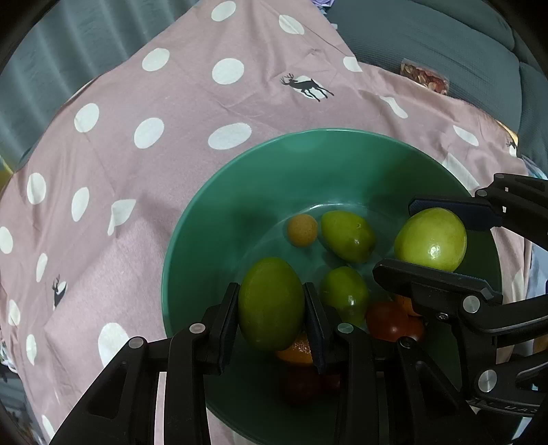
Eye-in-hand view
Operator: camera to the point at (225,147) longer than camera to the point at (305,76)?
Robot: No.
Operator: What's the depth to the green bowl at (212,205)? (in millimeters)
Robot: From the viewpoint of this photo, the green bowl at (212,205) is 142 mm away.
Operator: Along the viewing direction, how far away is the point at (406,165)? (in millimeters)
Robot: From the viewpoint of this photo, the point at (406,165) is 134 mm away.
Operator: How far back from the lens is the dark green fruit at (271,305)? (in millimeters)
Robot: The range from the camera to the dark green fruit at (271,305) is 92 mm.
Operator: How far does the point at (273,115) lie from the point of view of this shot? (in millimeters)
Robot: Measured from the camera, the point at (273,115) is 306 mm away.
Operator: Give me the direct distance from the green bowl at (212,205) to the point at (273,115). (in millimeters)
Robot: The actual distance between the green bowl at (212,205) and the point at (273,115) is close to 242 mm.
